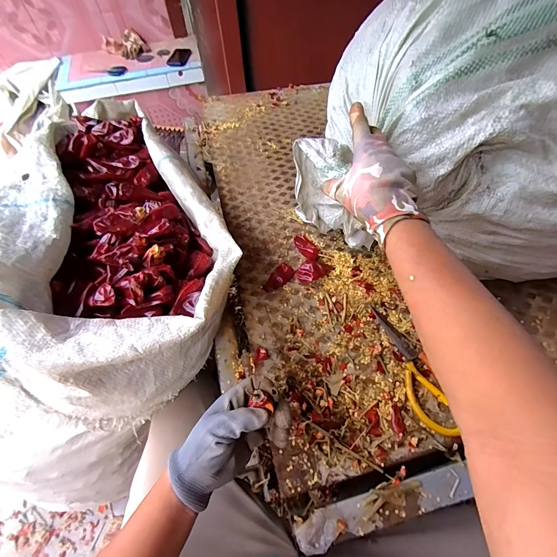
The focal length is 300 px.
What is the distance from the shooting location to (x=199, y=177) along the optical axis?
63.1cm

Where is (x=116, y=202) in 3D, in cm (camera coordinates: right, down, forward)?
(-28.5, -13.3, 52.7)

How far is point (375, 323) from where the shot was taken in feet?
1.50

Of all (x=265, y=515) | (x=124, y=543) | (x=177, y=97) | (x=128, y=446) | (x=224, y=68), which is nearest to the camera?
(x=124, y=543)

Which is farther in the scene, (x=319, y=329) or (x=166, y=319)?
(x=319, y=329)

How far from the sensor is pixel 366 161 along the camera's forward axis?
0.31 m

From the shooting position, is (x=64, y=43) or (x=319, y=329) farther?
(x=64, y=43)

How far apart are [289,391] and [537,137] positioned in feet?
1.25

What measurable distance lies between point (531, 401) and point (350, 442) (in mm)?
232

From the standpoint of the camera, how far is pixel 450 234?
39.7 cm

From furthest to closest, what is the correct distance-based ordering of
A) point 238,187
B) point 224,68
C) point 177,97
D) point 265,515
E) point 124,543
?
point 177,97, point 224,68, point 238,187, point 265,515, point 124,543

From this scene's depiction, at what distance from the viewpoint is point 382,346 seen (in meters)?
0.44

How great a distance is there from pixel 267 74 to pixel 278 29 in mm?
137

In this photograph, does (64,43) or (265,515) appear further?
(64,43)

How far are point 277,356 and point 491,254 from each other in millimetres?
314

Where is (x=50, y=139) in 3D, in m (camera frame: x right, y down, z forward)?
(-0.393, -0.240, 0.518)

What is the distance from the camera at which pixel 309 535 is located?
32.2cm

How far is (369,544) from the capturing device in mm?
361

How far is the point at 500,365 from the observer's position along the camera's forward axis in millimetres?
202

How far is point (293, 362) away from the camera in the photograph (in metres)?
0.42

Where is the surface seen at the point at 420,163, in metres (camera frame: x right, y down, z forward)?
(0.163, -0.132, 0.345)

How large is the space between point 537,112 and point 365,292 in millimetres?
288

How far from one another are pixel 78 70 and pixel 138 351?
1.40 meters
